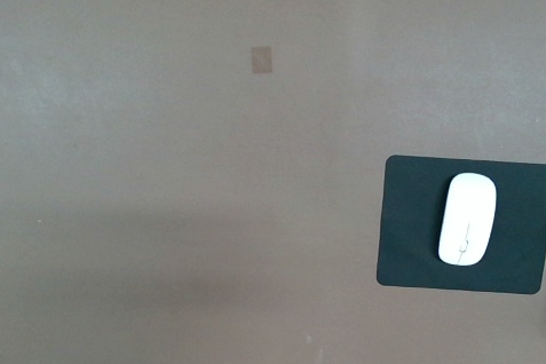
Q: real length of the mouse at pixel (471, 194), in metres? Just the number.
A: 0.110
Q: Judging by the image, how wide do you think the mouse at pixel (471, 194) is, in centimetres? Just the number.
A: 5.6
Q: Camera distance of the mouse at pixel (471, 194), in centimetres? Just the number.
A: 51.5
